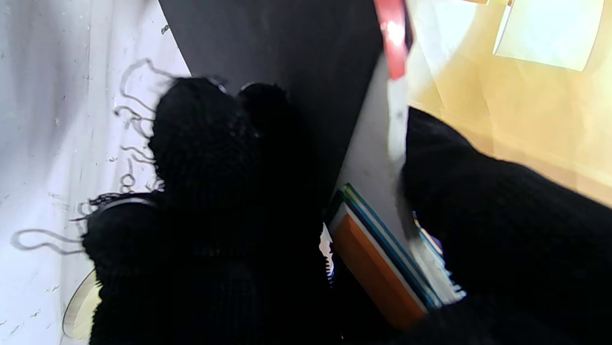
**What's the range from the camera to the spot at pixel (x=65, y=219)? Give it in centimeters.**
~24.1 cm.

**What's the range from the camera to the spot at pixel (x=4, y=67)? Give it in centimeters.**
~15.7 cm.

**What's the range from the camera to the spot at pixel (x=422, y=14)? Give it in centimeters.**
~60.6 cm.

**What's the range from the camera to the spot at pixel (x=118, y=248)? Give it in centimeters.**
~7.2 cm.

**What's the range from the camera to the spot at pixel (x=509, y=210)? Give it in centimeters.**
~6.2 cm.

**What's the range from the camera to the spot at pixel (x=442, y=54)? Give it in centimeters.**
~59.2 cm.

